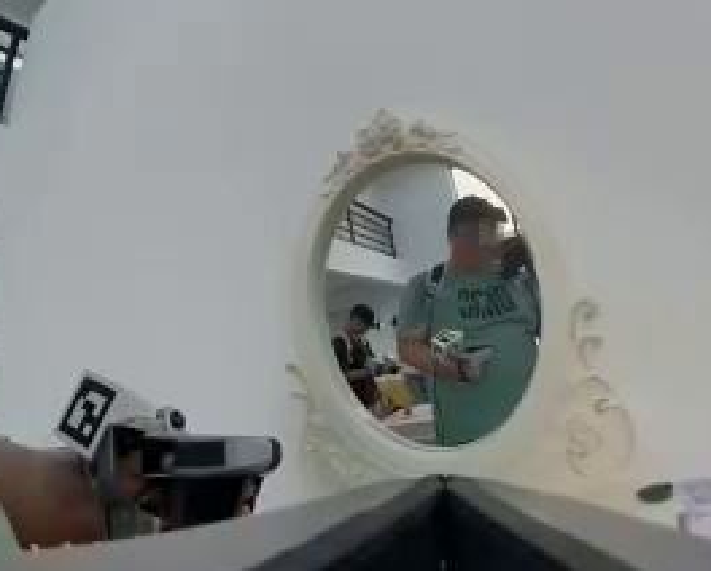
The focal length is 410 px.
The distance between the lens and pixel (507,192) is 668mm.
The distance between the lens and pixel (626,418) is 552mm.
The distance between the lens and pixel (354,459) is 787mm.
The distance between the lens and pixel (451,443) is 725mm.
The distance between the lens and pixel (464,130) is 715mm.
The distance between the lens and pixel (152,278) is 1126mm.
